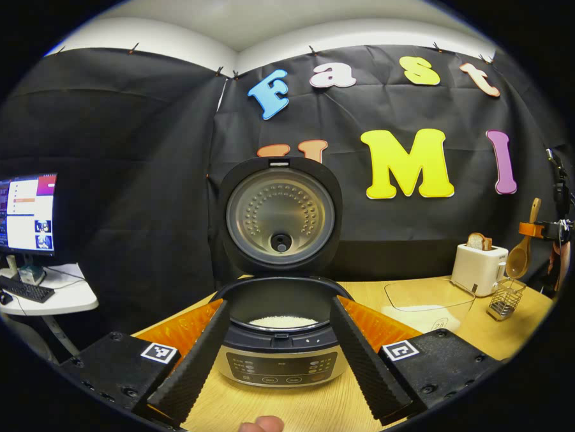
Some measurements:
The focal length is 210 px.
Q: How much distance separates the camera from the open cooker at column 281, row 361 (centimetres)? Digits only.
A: 15.9
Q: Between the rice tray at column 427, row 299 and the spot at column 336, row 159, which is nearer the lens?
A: rice tray at column 427, row 299
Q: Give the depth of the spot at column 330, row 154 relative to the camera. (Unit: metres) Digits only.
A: 0.755
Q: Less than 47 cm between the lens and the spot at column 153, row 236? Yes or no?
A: No.
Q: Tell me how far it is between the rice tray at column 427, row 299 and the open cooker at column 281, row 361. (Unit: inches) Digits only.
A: 20.1
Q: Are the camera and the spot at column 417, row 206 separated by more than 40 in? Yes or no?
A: No.
